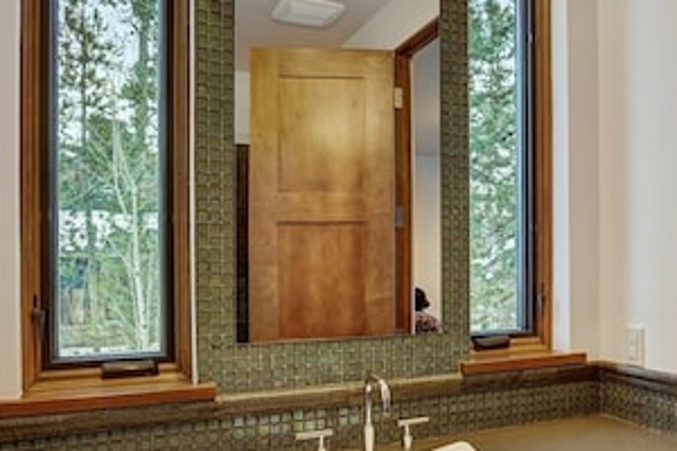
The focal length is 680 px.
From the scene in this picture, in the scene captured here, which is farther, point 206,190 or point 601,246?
point 601,246

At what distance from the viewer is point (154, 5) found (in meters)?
1.72

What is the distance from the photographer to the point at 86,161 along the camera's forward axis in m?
1.63

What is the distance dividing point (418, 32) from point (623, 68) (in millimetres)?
600

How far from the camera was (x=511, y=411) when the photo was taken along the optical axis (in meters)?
1.83

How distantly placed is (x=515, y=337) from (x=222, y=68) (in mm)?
1083

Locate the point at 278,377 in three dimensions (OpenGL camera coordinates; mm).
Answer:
(-134, -366, -1653)

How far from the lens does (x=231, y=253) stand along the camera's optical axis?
5.36 feet

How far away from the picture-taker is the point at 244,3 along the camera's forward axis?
170 centimetres

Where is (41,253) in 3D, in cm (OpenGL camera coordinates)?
(-61, -7, -157)

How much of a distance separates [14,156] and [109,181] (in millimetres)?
198

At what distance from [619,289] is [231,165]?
1128 millimetres

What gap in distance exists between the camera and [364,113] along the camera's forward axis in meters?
1.81

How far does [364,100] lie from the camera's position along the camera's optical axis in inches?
71.4

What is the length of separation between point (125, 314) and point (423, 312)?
0.73 m

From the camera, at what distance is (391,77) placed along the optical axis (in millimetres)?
1833

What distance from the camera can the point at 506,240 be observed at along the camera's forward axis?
1.98 m

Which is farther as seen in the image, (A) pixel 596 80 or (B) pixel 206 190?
(A) pixel 596 80

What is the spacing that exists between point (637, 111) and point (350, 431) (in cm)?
116

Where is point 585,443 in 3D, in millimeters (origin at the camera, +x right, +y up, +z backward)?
(636, -561, -1650)
